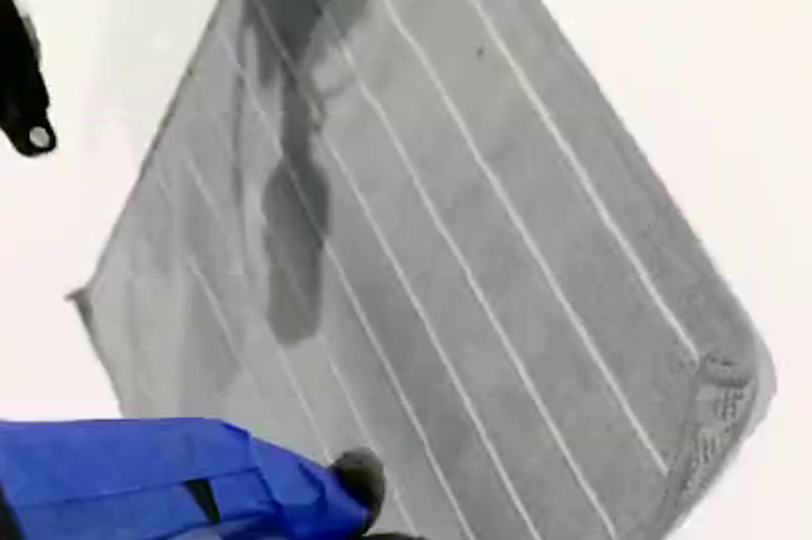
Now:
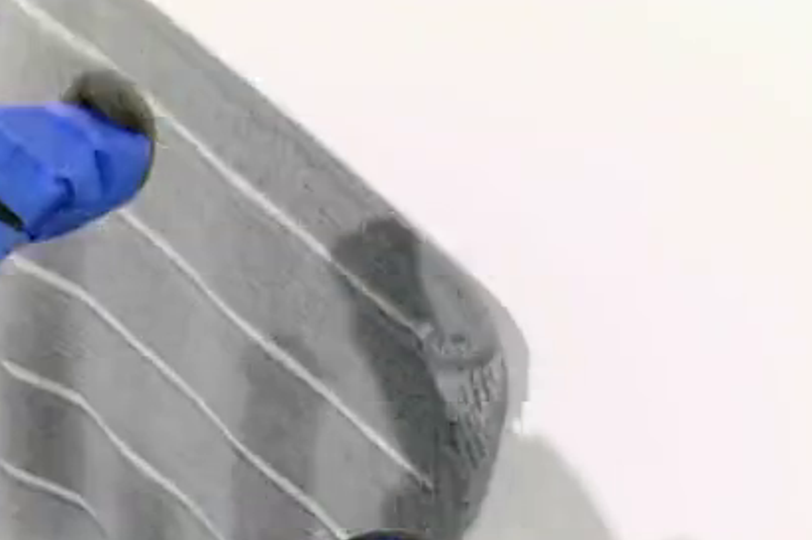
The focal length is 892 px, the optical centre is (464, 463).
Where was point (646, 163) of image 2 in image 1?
out of view
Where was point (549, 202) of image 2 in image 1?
[803, 225]
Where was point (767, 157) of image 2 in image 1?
out of view
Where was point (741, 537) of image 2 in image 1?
out of view
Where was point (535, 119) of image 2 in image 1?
[805, 163]
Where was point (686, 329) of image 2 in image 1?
out of view
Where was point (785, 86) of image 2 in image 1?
out of view
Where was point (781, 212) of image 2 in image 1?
out of view
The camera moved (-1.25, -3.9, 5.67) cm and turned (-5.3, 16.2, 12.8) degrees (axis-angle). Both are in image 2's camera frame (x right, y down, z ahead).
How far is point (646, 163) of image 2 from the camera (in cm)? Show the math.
Match in image 1: out of view, so can't triangulate
Estimated depth: about 15.2 cm
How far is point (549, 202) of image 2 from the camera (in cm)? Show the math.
Match in image 1: (803, 225)
Lens distortion: small
Without the rotation = (803, 225) rotated by (5.3, -16.2, -12.8) degrees = (477, 110)
Shift in y = 110 - 202 = -92 px
Pixels from centre = 110 - 463 = -353 px
Depth = (focal length * move down - pixels from centre * move ahead) / shift = (892 * (-3.9) - (-353) * 5.67) / (-92) = (-3478.8 - (-2001.51)) / (-92) = -1477.29 / (-92) = 16.1 cm
